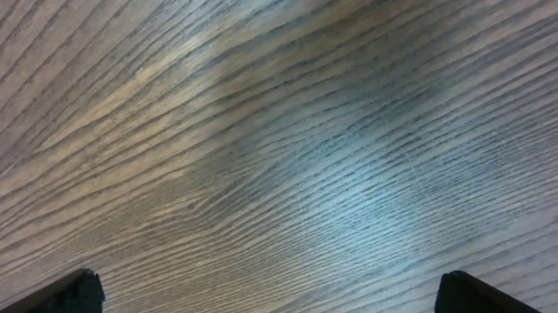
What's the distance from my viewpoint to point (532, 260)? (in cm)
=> 19.6 centimetres
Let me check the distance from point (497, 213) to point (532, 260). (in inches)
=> 1.5 inches
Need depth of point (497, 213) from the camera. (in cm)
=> 18.5 centimetres
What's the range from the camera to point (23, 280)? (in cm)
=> 25.7 centimetres
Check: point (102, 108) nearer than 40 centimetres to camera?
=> yes
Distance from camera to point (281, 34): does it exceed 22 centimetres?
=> no
